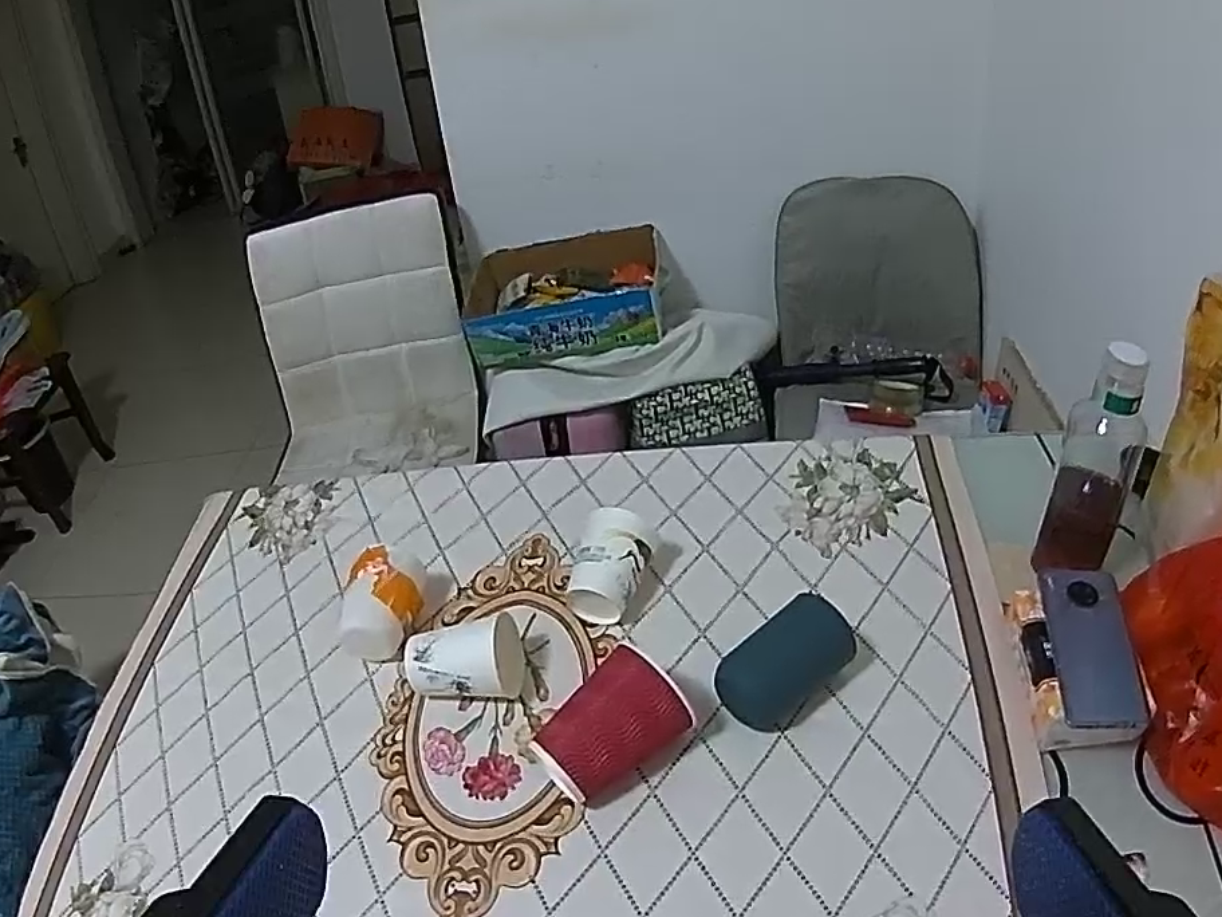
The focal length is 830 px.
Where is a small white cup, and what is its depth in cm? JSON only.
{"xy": [476, 657], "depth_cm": 64.2}
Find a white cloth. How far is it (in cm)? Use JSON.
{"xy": [714, 342], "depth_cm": 140.0}
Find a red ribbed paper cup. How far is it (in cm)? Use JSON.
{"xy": [625, 711], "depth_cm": 58.6}
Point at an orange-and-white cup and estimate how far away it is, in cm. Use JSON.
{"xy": [379, 602], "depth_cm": 69.0}
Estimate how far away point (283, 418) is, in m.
2.373
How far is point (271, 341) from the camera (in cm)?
140.8
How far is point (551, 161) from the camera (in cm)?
134.5
